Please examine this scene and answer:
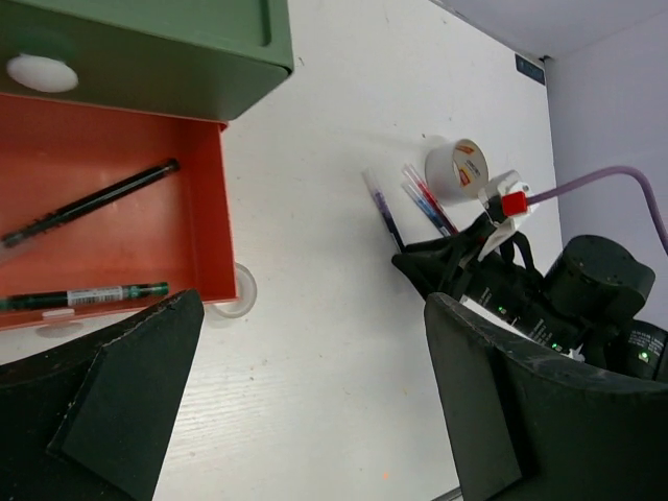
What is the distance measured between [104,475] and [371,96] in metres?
0.507

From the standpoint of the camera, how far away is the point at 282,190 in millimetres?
428

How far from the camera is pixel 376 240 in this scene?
0.500 metres

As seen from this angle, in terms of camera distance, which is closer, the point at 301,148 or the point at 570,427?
the point at 570,427

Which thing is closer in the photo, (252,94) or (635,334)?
(252,94)

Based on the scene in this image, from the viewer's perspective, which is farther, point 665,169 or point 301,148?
point 665,169

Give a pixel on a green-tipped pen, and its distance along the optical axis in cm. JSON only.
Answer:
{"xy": [84, 297], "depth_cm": 24.1}

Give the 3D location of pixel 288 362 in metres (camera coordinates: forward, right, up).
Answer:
(0.414, -0.038, -0.109)

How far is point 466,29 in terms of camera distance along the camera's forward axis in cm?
65.9

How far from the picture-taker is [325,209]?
0.459 meters

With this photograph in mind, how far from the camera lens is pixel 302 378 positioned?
1.384ft

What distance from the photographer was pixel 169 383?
0.400ft

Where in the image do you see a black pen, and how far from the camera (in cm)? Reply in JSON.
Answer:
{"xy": [89, 204], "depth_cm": 24.8}

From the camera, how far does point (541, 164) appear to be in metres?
0.767

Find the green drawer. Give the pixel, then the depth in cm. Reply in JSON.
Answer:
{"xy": [157, 63], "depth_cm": 16.3}

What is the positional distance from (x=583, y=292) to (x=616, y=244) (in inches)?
2.01

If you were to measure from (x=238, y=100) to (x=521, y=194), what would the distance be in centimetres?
27.3

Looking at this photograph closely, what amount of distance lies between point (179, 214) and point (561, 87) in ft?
2.863

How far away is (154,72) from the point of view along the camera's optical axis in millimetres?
170

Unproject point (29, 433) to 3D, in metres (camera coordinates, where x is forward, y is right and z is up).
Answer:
(0.065, -0.048, -0.029)
